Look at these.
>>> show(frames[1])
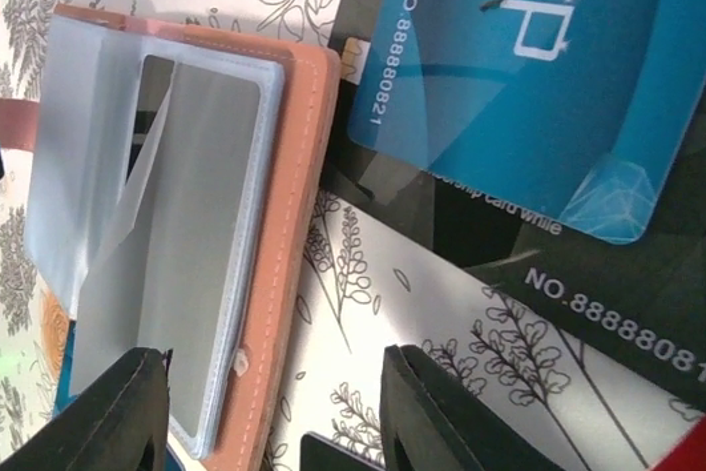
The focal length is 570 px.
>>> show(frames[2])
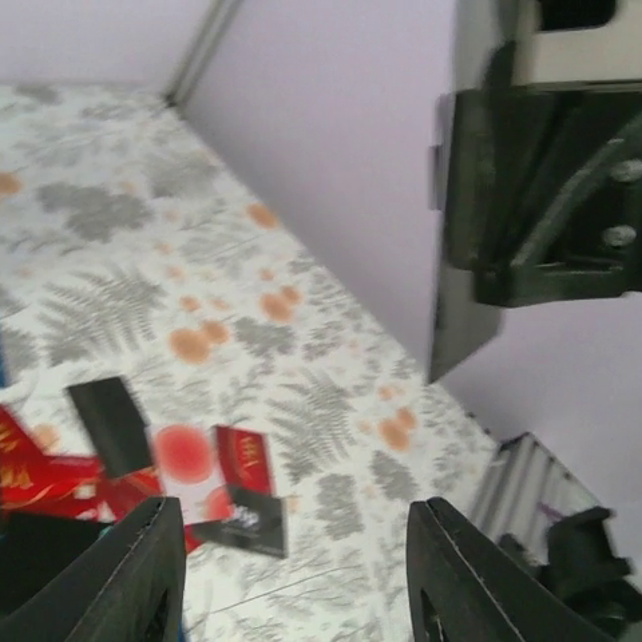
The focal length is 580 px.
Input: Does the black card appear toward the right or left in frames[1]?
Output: right
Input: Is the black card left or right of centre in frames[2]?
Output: left
